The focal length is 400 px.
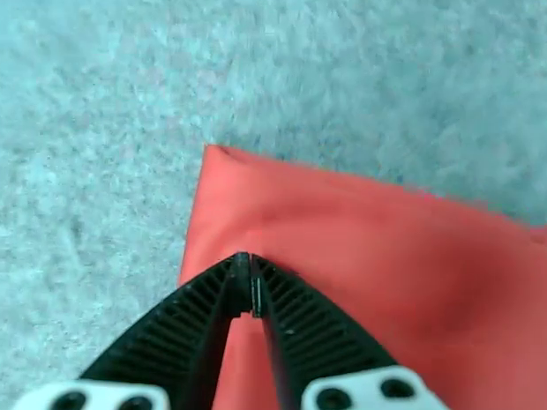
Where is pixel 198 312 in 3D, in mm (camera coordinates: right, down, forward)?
(-19, 27, 101)

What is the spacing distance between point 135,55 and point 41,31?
0.032 metres

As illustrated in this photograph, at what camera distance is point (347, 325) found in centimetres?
9.6

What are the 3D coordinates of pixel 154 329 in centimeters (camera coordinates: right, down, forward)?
(-2.8, 2.9, 9.4)

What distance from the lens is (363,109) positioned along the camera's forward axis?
148 mm

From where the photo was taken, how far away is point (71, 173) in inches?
5.78

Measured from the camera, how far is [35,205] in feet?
0.487

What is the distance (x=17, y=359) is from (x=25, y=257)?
0.147 ft

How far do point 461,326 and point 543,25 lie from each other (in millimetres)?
114

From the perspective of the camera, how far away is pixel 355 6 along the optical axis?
5.55 inches

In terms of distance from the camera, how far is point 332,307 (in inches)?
4.05

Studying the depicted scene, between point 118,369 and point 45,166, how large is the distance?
95 mm

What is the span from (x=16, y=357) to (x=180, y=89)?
0.417 ft

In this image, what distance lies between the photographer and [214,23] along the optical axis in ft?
0.456

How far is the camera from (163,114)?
144 mm

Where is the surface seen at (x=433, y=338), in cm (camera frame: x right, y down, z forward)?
(5.9, 4.9, 15.1)

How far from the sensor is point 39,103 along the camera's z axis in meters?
0.141

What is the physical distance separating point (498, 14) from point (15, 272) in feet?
0.669
